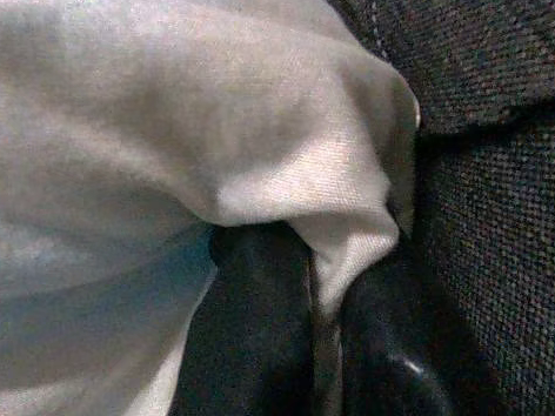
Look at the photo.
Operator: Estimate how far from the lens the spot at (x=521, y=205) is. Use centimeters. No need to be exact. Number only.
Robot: 7
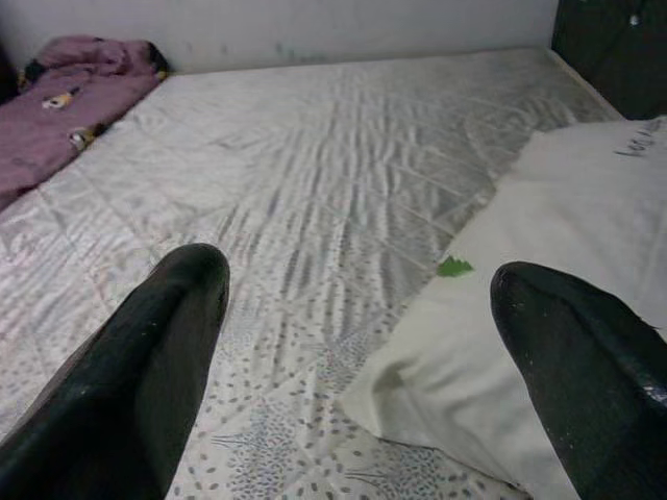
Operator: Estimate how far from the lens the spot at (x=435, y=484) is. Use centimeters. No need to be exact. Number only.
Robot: 41
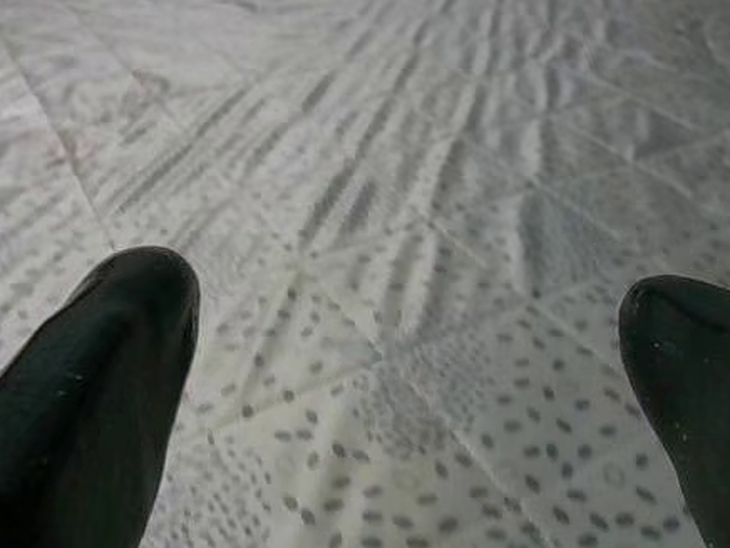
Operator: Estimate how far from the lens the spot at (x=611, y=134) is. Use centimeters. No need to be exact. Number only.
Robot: 59
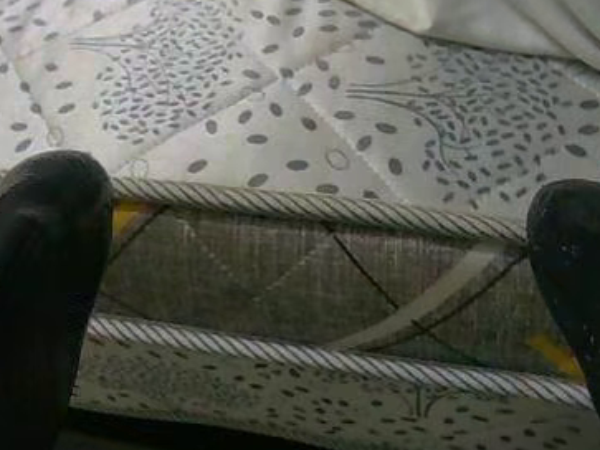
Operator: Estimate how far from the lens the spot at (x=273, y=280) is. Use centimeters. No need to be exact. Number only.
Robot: 28
